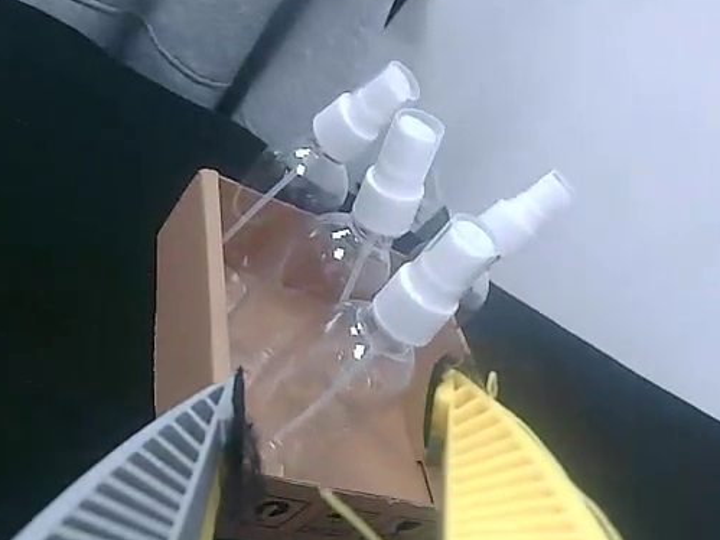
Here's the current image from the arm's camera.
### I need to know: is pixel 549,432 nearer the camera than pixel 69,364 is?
nope

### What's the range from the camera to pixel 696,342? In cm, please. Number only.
93.9

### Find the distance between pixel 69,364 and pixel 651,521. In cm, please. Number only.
40.0

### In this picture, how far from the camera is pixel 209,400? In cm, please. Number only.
11.9

